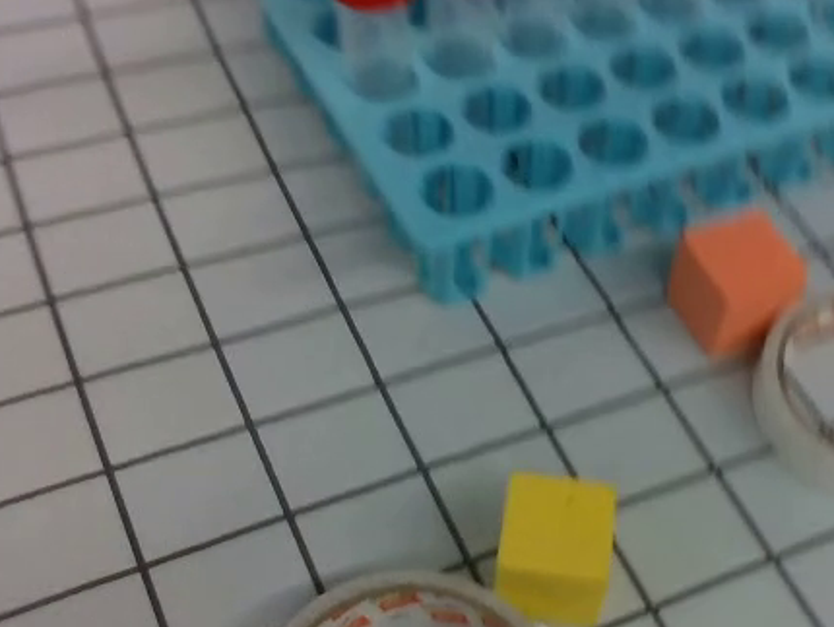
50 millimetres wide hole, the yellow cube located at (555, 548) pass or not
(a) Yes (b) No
a
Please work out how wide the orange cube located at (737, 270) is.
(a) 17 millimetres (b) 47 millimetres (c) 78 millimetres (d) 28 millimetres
b
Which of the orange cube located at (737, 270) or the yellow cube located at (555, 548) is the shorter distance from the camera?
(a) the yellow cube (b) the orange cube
a
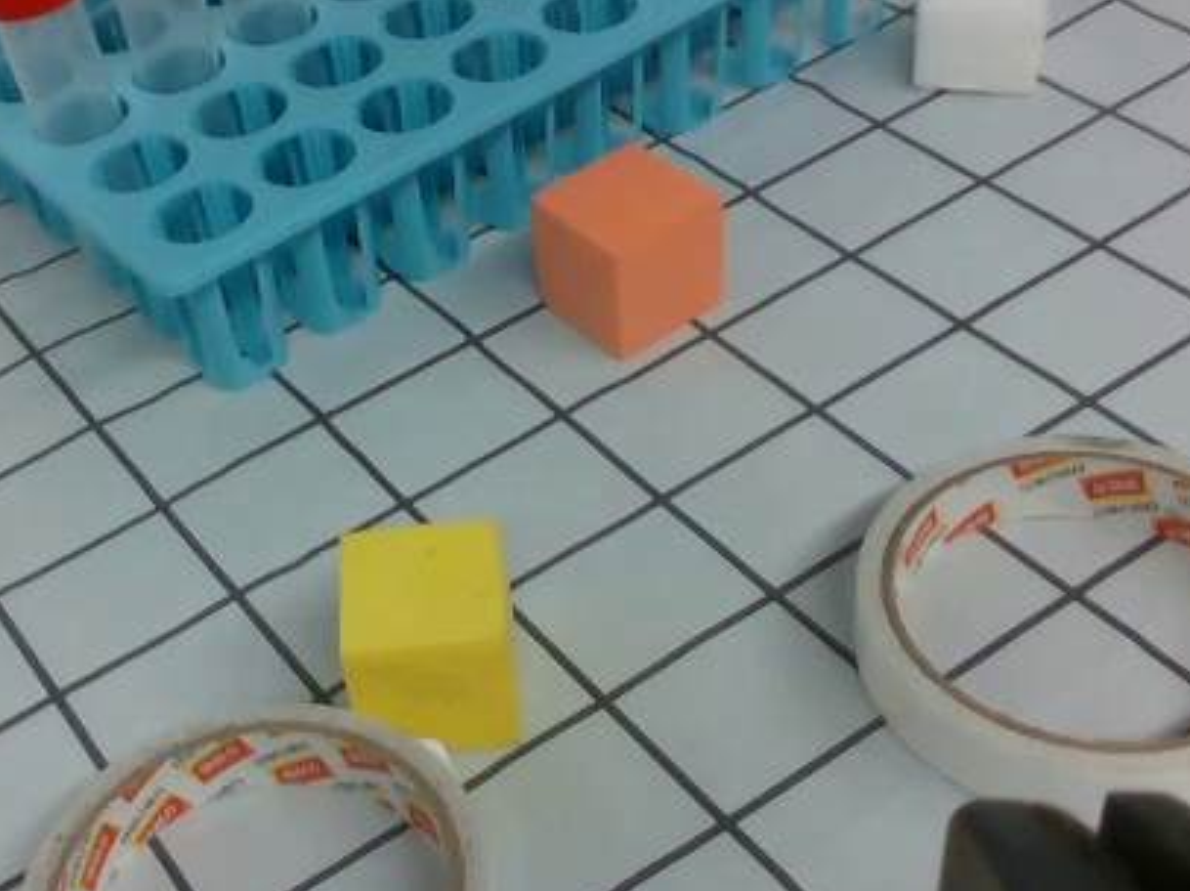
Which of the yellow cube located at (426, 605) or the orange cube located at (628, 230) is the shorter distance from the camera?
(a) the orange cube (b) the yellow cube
b
